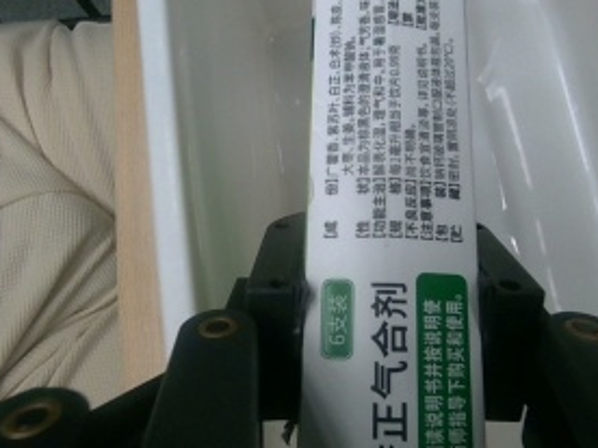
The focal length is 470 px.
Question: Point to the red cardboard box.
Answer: Not found.

Question: Distance of the spot at column 304, row 373 from the lens? Answer in centimetres.
Answer: 7.5 cm.

Question: I'd like the distance from the camera to the medicine box. Answer in centimetres.
Answer: 8.0 cm.

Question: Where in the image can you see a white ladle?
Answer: No white ladle in this image.

Question: How far does the spot at column 180, row 169 lie from the point of view of this shot? Answer in centimetres.
Answer: 11.8 cm.

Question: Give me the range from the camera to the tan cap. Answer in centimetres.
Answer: No tan cap in view.

